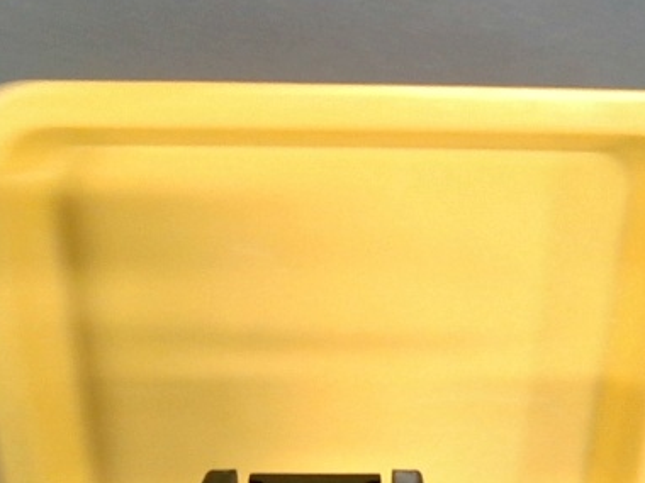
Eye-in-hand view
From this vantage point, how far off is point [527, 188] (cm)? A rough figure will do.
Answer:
25 cm
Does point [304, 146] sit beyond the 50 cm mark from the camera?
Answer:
no
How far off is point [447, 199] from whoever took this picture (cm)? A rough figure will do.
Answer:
25 cm
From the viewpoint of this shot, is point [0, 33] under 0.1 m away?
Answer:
no
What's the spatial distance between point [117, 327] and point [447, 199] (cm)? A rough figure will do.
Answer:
14 cm
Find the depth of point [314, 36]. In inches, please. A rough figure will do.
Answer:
9 in
